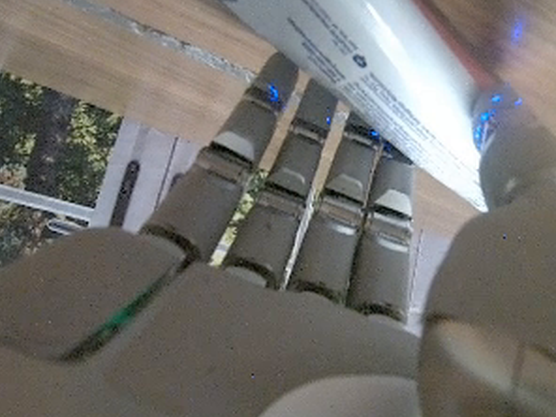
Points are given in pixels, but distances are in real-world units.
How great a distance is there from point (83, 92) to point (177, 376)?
0.42 metres

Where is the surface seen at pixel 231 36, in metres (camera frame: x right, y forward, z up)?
(-0.019, 0.194, 0.072)

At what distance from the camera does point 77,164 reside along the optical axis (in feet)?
1.52

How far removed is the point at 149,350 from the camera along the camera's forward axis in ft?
0.21

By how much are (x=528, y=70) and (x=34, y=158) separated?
455 millimetres

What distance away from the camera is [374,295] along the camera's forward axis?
110 mm

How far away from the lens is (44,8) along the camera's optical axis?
0.25 metres

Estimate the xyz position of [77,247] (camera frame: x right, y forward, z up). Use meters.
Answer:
(-0.033, 0.079, -0.006)

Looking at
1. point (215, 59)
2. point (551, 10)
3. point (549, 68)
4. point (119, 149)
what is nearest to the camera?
point (551, 10)

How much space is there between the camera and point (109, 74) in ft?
1.08

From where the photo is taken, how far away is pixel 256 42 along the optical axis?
0.19m

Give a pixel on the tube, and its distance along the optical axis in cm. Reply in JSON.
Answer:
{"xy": [307, 2], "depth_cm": 10.1}

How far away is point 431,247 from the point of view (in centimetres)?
54.6

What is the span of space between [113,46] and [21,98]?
0.25 m

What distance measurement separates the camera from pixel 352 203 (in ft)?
0.40

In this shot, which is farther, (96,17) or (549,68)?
(96,17)

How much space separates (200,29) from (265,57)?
0.103 feet

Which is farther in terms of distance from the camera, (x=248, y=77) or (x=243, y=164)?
(x=248, y=77)
